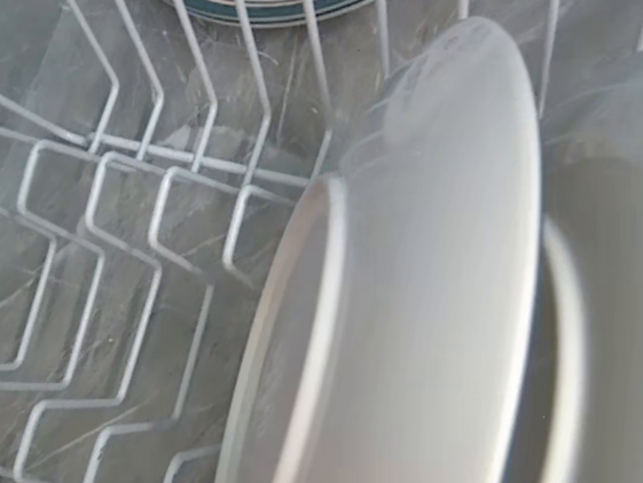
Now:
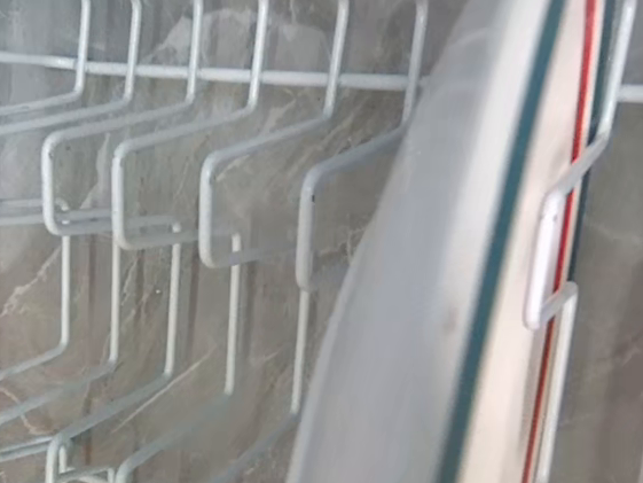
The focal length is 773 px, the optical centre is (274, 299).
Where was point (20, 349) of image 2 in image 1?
out of view
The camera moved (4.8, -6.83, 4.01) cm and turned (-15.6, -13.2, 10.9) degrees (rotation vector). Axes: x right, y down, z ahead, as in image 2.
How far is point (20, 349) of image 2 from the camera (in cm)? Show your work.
Match in image 1: out of view, so can't triangulate
Estimated depth: about 34.4 cm
